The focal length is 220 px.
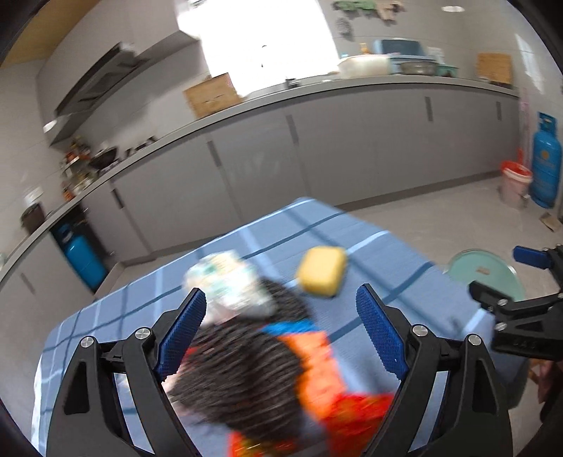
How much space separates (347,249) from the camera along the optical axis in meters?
0.327

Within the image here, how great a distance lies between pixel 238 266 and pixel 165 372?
7.82 inches

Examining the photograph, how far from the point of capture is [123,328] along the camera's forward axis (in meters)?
0.301

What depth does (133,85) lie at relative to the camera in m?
1.221

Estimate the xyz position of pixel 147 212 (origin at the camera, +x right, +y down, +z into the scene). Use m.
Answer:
(-0.886, -0.124, 1.274)

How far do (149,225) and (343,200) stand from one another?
129.4 cm

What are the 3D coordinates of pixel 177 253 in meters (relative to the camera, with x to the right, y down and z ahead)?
(-0.742, 0.164, 1.463)

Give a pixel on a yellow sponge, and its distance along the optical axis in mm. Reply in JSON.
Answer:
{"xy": [322, 269], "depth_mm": 271}

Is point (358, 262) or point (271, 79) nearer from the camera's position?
point (358, 262)

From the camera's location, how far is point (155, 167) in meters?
1.107

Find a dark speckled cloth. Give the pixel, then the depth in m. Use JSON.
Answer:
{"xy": [239, 369], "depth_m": 0.150}

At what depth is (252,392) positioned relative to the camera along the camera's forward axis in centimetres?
13.4

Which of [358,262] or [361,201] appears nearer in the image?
[358,262]

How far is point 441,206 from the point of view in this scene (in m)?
1.044

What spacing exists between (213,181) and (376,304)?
1.199 metres

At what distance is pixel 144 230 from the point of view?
135.2 cm

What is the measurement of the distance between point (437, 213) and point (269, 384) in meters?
1.289

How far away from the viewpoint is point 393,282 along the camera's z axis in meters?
0.247

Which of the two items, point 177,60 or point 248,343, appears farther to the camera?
point 177,60

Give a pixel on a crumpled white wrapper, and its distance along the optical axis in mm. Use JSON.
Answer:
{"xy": [229, 281], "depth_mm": 228}

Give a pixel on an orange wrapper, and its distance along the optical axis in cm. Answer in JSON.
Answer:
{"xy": [317, 369], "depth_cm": 15.8}

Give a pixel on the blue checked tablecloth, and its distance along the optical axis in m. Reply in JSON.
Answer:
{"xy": [369, 253], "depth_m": 0.303}

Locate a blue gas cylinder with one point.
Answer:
[545,158]
